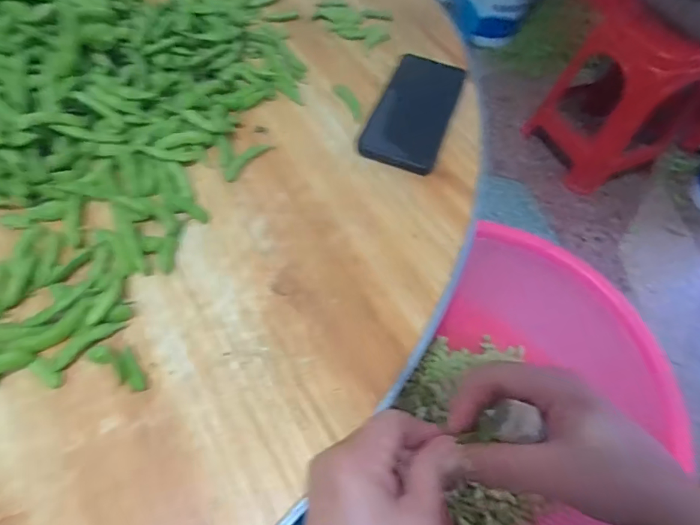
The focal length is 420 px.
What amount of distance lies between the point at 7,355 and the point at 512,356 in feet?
1.844

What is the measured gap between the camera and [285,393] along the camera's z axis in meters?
0.290

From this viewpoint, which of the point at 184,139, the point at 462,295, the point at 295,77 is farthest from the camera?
the point at 462,295

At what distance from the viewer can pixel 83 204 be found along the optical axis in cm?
35.3

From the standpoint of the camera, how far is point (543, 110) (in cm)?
151.1

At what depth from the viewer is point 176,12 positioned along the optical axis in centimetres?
42.2

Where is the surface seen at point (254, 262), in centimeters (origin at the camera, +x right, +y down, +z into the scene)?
(-7.7, 0.0, 34.0)

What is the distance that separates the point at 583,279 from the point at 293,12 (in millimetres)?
481

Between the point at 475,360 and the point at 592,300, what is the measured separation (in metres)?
0.175

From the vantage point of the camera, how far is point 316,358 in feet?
0.993

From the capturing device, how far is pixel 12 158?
0.345 metres

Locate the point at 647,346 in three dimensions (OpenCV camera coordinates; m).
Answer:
(0.336, 0.095, 0.477)

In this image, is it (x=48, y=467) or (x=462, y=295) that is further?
(x=462, y=295)

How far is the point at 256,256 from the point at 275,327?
0.209 ft

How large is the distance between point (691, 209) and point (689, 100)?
0.448m

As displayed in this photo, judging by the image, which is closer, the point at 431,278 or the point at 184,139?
the point at 431,278

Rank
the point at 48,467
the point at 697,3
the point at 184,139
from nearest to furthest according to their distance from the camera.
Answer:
the point at 48,467 < the point at 184,139 < the point at 697,3

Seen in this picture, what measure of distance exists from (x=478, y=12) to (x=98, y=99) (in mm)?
1760

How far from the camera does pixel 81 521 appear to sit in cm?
24.8

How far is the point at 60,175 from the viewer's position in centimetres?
35.9

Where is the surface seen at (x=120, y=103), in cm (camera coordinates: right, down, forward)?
(-21.0, -14.5, 38.7)

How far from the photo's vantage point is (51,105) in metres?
0.366

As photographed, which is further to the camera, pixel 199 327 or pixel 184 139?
pixel 184 139
